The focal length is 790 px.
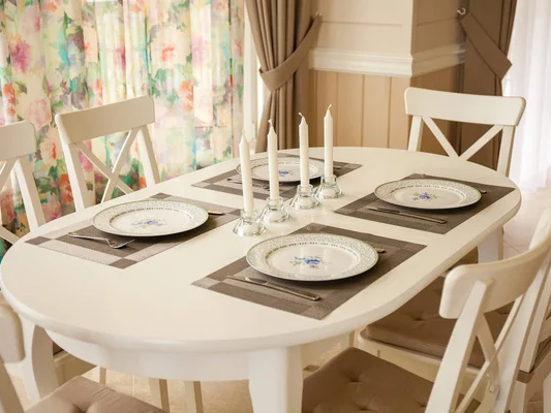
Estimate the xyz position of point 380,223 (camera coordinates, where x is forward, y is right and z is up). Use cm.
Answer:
(190, 26, -4)

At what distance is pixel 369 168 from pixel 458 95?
1.86 feet

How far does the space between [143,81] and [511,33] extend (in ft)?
6.15

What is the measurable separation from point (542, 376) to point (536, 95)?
303cm

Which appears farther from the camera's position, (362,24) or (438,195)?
(362,24)

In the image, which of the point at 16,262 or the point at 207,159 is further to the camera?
the point at 207,159

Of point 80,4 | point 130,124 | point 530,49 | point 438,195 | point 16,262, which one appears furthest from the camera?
point 530,49

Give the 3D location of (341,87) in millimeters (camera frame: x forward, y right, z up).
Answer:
(3675, 309, 558)

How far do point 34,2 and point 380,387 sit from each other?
85.0 inches

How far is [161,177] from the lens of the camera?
370 centimetres

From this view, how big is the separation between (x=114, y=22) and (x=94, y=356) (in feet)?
7.12

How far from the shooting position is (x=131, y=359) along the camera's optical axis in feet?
4.79

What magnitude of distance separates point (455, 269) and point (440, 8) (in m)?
2.58

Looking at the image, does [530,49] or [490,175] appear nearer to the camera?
[490,175]

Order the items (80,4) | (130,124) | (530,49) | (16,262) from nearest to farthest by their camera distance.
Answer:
(16,262)
(130,124)
(80,4)
(530,49)

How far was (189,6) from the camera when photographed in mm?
3561

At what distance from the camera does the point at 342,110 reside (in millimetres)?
3702

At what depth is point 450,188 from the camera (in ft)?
7.03

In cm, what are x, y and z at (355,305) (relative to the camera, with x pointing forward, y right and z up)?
(147, 15, -18)

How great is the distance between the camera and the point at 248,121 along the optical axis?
4.03 meters

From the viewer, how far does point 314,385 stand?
176cm

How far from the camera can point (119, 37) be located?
3382 mm

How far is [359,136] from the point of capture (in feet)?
12.1
